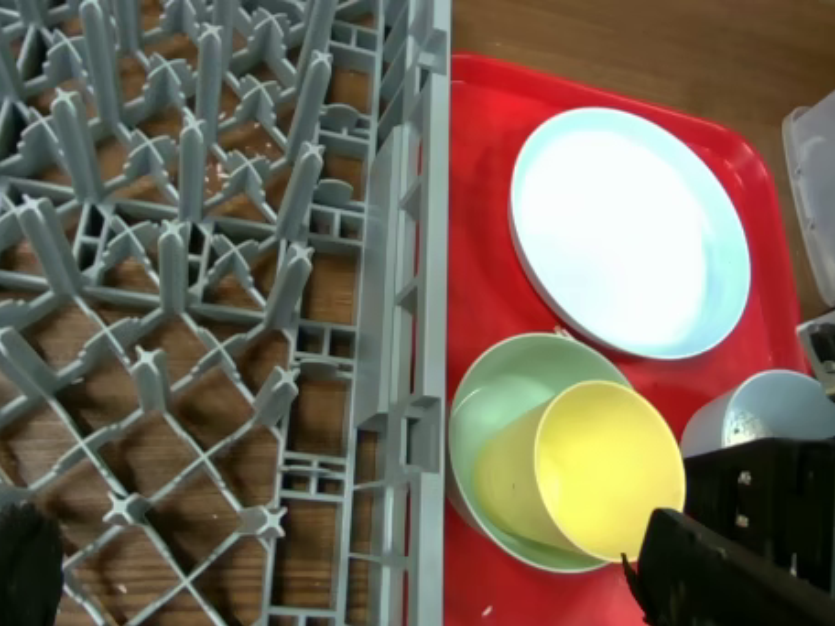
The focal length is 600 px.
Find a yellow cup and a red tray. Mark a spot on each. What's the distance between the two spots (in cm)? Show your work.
Yellow cup: pixel (579, 467), depth: about 30.9 cm
Red tray: pixel (522, 612), depth: about 31.3 cm
Gap across the image: about 8.3 cm
Depth gap = 31.3 - 30.9 = 0.4 cm
Total distance = sqrt(gap across the image^2 + depth gap^2) = sqrt(8.3^2 + 0.4^2) = 8.3 cm
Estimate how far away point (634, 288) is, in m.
0.40
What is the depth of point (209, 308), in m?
0.31
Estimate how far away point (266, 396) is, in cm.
25.4
